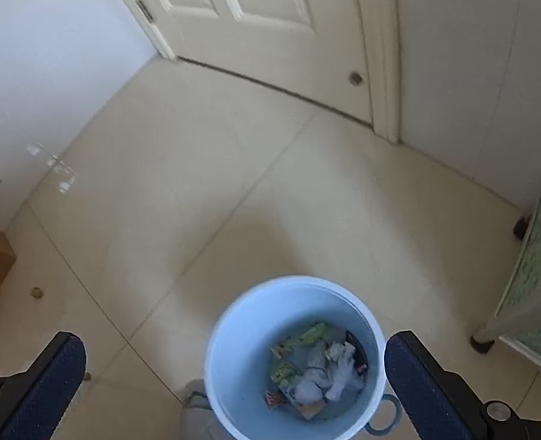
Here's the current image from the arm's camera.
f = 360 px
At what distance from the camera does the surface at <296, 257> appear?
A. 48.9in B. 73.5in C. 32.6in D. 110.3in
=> C.
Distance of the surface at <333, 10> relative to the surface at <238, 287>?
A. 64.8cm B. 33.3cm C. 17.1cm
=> A.
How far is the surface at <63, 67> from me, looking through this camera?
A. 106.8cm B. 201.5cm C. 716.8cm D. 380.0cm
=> A.
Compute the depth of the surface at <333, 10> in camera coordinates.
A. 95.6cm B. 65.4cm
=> B.
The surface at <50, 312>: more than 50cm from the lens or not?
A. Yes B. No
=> A.
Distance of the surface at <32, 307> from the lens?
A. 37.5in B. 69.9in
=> A.
